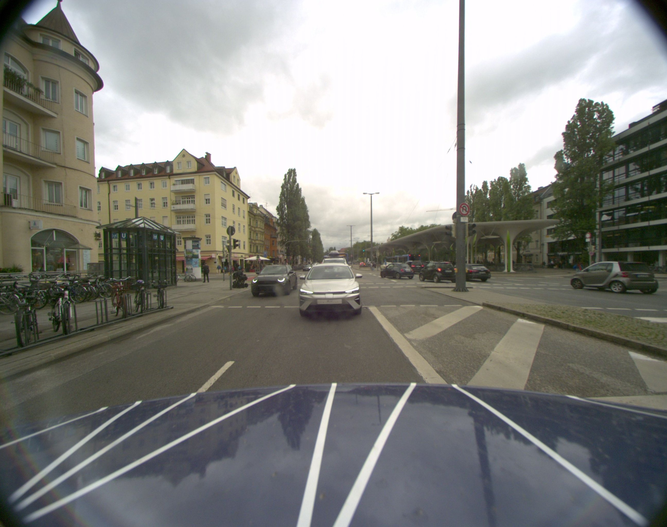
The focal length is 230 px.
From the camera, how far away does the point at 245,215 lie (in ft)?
179

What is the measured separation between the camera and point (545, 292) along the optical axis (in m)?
12.1

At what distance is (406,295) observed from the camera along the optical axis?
10835 mm

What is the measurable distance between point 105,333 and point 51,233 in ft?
60.9

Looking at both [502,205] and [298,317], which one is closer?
[298,317]

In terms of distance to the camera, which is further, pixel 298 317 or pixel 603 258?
pixel 603 258

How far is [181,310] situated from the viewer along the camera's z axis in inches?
338

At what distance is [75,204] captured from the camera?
1806cm

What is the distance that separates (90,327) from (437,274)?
17.3 meters

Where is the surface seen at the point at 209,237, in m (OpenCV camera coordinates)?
(-22.13, -5.07, 41.25)

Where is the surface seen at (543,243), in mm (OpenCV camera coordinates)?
(49768, -5481, 55731)

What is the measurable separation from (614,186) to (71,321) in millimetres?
62783

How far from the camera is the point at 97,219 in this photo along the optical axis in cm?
1999

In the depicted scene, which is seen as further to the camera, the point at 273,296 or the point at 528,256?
the point at 528,256

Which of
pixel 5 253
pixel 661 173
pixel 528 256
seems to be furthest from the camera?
pixel 528 256

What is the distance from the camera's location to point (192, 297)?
11.8 meters

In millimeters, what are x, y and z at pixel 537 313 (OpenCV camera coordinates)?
(5538, 1298, 6400)

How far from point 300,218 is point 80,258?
2151 inches

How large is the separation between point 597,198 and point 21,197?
2581 inches

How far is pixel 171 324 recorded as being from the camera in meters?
6.87

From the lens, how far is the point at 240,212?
51751mm

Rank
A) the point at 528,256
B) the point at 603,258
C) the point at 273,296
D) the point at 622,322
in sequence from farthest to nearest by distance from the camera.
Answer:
1. the point at 528,256
2. the point at 603,258
3. the point at 273,296
4. the point at 622,322

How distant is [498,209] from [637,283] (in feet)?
214
